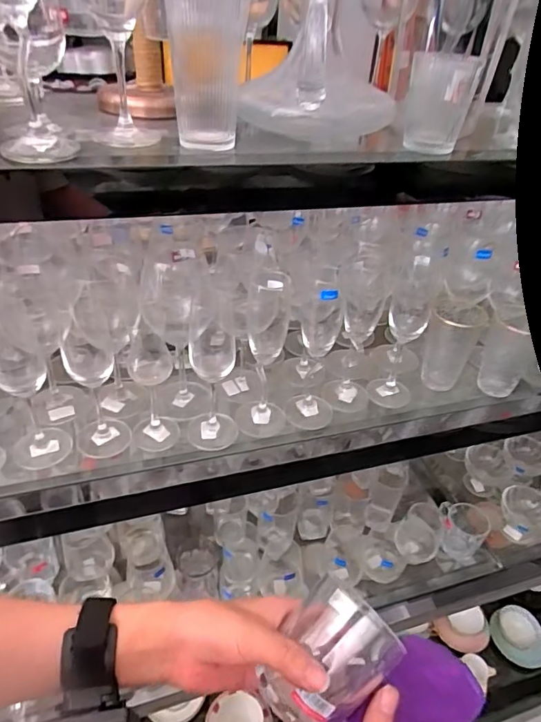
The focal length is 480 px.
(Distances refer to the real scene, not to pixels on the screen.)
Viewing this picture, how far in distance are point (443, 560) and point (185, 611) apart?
27.51 inches

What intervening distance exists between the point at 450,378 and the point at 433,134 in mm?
377

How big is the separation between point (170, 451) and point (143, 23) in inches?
20.48

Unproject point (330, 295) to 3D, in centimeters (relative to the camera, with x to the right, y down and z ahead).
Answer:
(7.0, -7.8, 56.9)

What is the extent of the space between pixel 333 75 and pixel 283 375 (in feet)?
1.407

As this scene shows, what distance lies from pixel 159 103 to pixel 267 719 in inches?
47.56

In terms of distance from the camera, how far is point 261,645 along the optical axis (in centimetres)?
31.4

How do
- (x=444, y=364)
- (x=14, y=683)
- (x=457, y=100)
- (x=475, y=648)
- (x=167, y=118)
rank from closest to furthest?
1. (x=14, y=683)
2. (x=457, y=100)
3. (x=167, y=118)
4. (x=444, y=364)
5. (x=475, y=648)

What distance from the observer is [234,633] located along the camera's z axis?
0.325 metres

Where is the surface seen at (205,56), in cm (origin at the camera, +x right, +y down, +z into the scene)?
(-7.8, -36.4, 57.8)

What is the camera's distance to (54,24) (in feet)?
1.726

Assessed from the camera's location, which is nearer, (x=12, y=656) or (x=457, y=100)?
(x=12, y=656)

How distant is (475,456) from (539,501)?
0.149 m

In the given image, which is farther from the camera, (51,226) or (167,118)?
(51,226)

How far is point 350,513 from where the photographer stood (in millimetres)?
974

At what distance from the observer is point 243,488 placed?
2.031 feet

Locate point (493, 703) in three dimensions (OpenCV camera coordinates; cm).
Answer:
(72.2, 110.5, 155.9)

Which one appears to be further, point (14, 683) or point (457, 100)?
point (457, 100)

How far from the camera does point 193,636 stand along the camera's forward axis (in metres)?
0.330

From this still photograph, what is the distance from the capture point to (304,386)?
75.1 centimetres

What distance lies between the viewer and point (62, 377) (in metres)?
0.715

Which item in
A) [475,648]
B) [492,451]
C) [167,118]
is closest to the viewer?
[167,118]

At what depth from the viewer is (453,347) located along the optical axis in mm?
781
